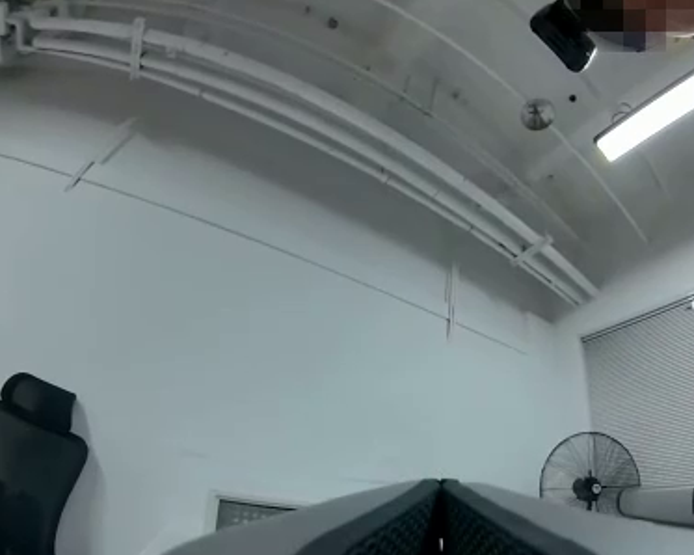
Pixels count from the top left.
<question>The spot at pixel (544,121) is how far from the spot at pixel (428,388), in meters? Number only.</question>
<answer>1.69</answer>
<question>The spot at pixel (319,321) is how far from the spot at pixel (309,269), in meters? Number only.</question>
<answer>0.32</answer>
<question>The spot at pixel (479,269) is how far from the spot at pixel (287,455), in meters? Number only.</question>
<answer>2.03</answer>
